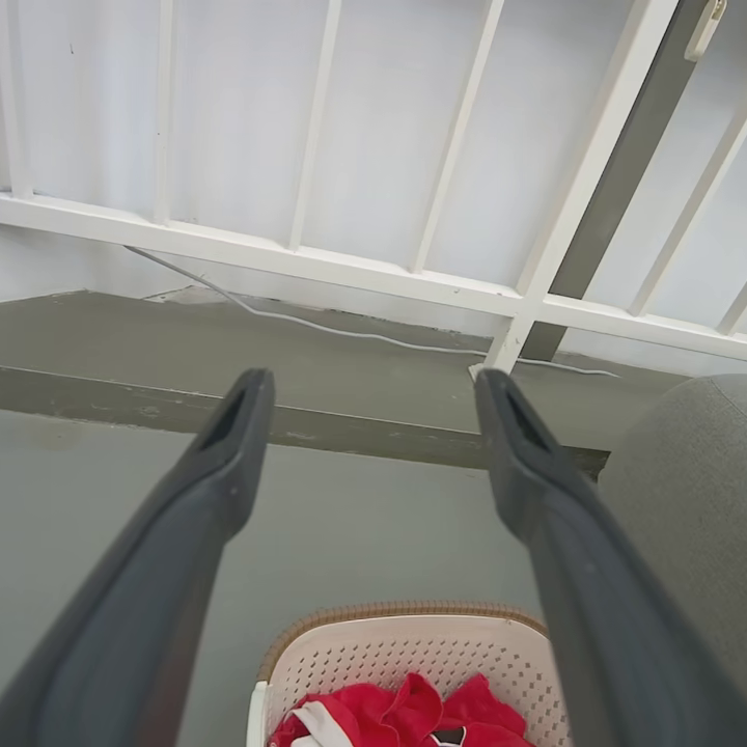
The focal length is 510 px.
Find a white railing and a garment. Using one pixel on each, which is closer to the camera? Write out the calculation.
White railing: pixel (525, 302), depth ≈ 81.8 cm
Garment: pixel (359, 717), depth ≈ 44.8 cm
Comparison: 44.8 < 81.8
Closer to the camera: garment
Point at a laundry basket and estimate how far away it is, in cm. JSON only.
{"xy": [344, 646], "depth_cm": 45.0}
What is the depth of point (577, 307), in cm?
83.1
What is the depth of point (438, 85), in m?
0.86
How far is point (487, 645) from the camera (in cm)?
48.1
